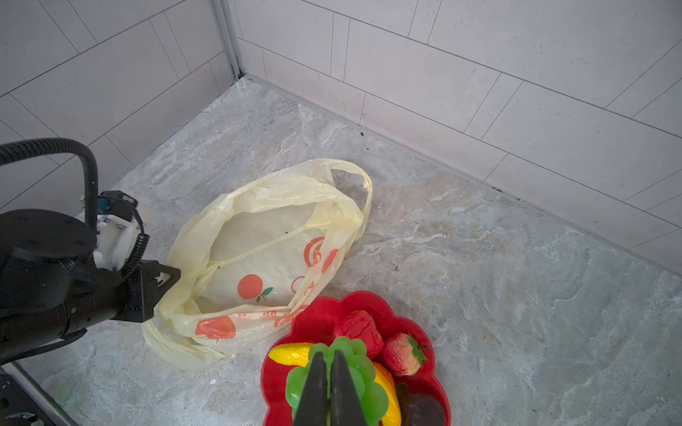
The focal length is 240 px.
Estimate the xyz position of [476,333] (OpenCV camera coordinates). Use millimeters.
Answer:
(251, 172, 411)

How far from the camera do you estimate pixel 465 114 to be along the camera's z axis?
0.48 metres

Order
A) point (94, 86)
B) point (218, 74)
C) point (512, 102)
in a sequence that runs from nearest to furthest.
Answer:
1. point (512, 102)
2. point (94, 86)
3. point (218, 74)

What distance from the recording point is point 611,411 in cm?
36.9

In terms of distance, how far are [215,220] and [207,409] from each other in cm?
26.0

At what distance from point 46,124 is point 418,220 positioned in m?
0.73

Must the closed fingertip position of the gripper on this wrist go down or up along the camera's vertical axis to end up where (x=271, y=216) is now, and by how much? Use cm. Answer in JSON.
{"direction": "up", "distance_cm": 6.9}

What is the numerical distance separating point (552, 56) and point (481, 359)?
456 mm

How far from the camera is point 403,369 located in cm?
33.4

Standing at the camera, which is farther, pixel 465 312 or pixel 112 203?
pixel 465 312

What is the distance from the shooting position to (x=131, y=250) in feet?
0.86

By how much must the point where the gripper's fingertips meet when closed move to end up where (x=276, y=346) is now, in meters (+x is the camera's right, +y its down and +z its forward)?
(-0.076, 0.106, 0.238)

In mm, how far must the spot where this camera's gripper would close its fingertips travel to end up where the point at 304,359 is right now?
247

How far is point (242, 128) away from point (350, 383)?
637 mm

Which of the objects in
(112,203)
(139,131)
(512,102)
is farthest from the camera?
(139,131)

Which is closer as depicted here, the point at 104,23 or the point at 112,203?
the point at 112,203

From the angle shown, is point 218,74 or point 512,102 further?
point 218,74

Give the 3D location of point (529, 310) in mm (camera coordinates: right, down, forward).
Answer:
(359, 143, 430)

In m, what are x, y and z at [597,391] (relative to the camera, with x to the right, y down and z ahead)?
(0.427, 0.245, 0.380)

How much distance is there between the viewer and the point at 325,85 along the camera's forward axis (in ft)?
1.99

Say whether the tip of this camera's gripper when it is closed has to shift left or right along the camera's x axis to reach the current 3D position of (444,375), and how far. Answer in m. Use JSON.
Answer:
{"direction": "right", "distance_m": 0.182}

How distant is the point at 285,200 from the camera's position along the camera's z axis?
386 millimetres

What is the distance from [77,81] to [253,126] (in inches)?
12.77

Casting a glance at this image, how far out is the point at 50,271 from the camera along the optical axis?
18.8 centimetres

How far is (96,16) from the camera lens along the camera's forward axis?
436mm

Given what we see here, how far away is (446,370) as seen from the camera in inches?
15.17

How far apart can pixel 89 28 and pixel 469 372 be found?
34.14 inches
